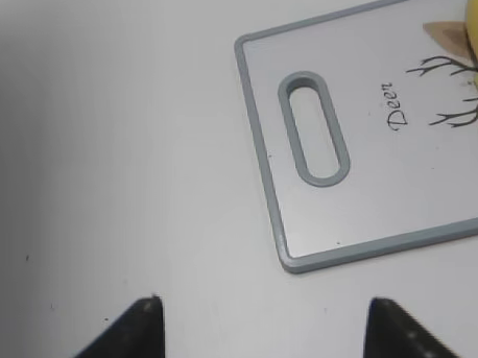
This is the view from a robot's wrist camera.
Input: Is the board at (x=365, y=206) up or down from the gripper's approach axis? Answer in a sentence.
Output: It's down.
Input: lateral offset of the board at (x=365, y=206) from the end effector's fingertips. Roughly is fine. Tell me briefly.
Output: Looks like 3 inches to the right.
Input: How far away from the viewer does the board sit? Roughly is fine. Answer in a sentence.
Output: Its depth is about 14 inches.
